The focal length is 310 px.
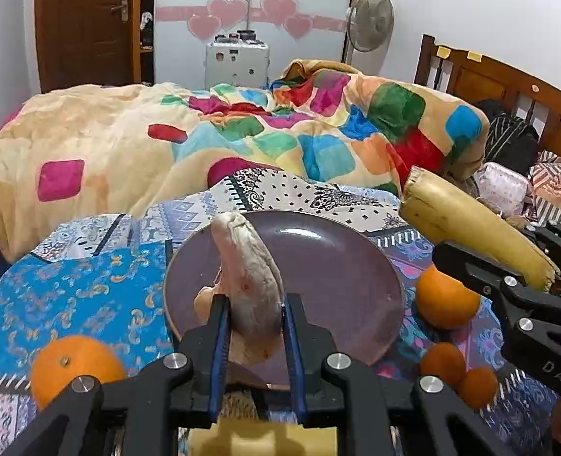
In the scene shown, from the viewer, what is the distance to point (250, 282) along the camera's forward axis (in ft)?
0.35

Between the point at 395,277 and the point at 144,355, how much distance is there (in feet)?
0.69

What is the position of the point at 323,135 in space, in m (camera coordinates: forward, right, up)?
(0.649, 0.096, 0.203)

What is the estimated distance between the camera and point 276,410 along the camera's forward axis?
0.559 ft

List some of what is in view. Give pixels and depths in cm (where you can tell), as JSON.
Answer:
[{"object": "pink peeled pomelo segment", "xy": [250, 283], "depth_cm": 10.7}, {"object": "large orange", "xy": [74, 370]}, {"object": "purple plate", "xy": [347, 273], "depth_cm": 26.4}, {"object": "colourful quilt", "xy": [208, 144], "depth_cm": 48.2}, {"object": "wooden headboard", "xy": [538, 100]}]

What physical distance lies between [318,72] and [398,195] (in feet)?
1.87

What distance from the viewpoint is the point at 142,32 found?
1.48m

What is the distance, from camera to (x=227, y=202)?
0.42m

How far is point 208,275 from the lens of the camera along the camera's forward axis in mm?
252

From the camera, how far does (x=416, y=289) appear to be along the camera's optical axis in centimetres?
24.2

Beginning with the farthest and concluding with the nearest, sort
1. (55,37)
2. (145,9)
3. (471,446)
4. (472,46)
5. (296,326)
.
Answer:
(55,37) > (145,9) > (472,46) > (296,326) > (471,446)

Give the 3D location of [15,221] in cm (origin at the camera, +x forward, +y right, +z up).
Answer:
(39.0, -46.9, 1.1)

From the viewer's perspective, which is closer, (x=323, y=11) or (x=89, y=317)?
(x=89, y=317)

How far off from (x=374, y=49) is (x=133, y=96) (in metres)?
1.63

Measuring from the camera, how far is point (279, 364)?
0.613ft

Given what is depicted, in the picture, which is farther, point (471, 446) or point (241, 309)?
point (241, 309)

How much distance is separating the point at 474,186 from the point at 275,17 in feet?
5.52

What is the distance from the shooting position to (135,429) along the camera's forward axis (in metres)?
0.05
